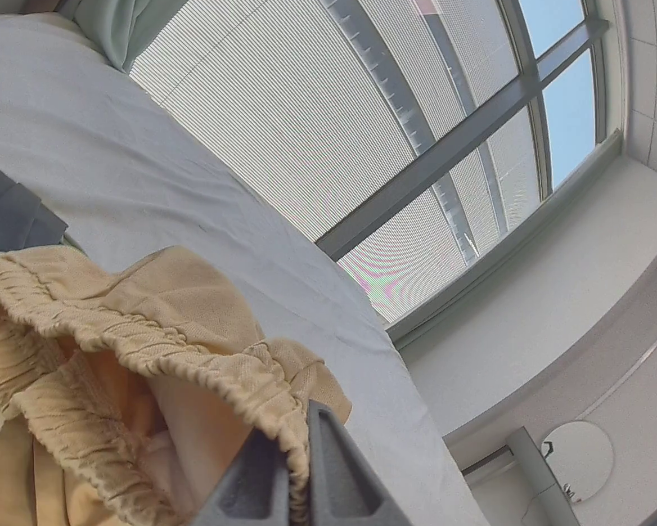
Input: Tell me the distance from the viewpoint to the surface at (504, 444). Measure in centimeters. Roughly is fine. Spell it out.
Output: two hundred three centimetres
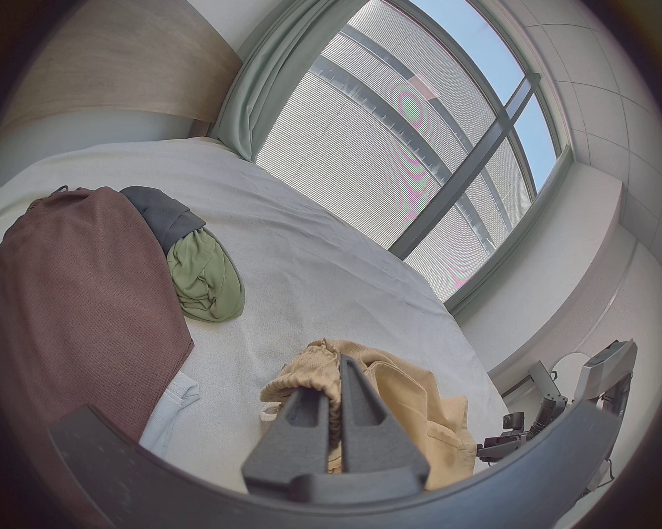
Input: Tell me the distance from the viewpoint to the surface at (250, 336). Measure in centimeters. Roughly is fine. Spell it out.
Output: twenty-one centimetres
